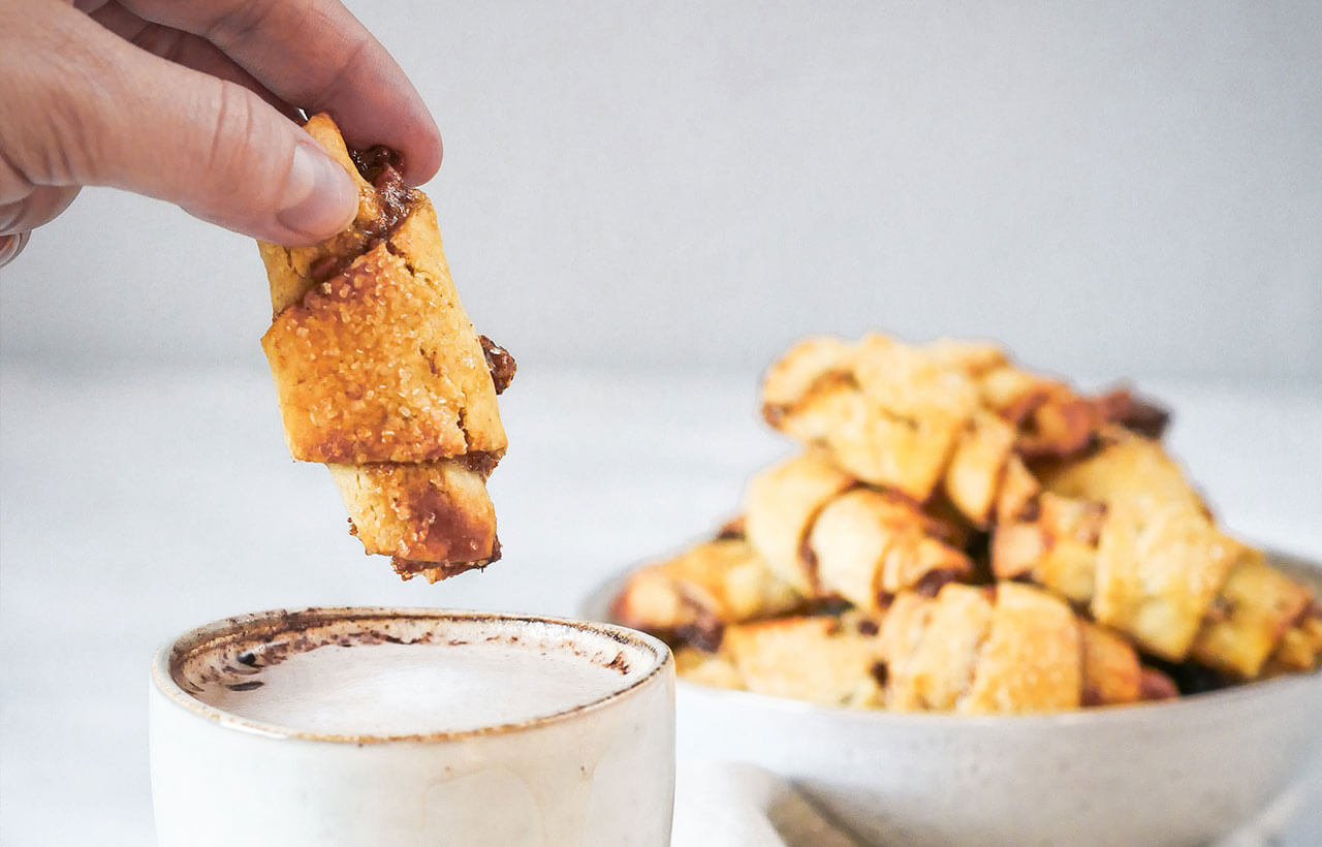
What is the distance between the camera and the cup rim at x=345, y=615? Roughly is fine.
Answer:
The depth is 34 centimetres.
Do you know how wide the pastry held in hand at x=387, y=373 is? Roughly is fine.
Answer:
Around 4 centimetres, I'd say.
Tell me the actual length of the pastry held in hand at x=387, y=373. Roughly is fine.
Answer:
around 8 centimetres
What is the maximum extent of the cup rim at x=345, y=615? Roughly is fine.
Answer:
It's 9 centimetres long.
